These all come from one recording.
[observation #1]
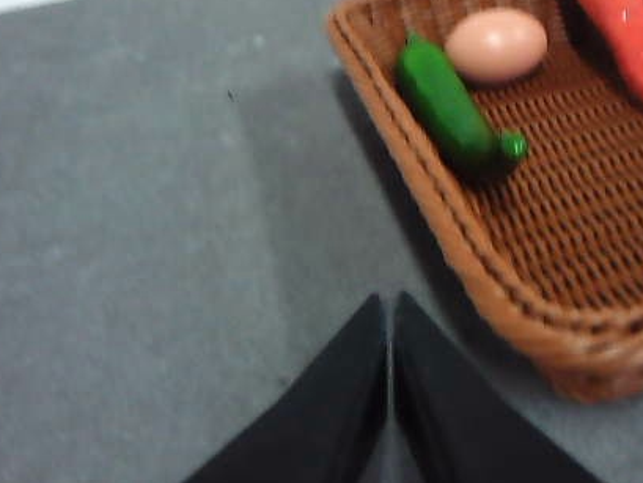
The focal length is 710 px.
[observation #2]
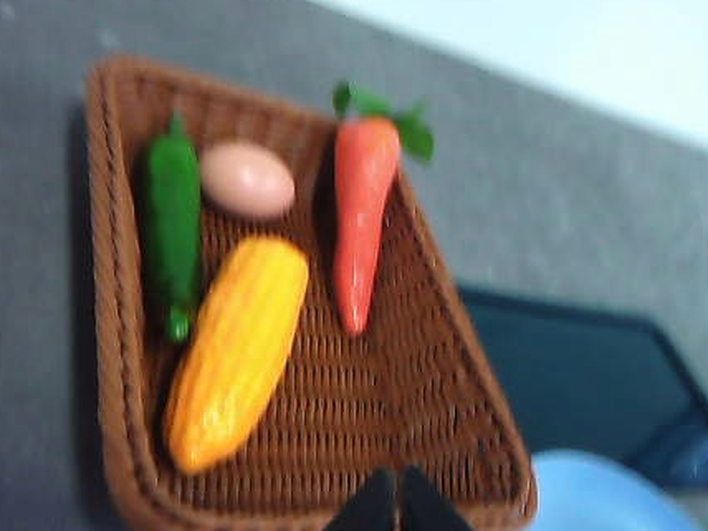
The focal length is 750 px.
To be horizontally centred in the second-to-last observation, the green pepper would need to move left.
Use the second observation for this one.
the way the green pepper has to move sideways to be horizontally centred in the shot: right.
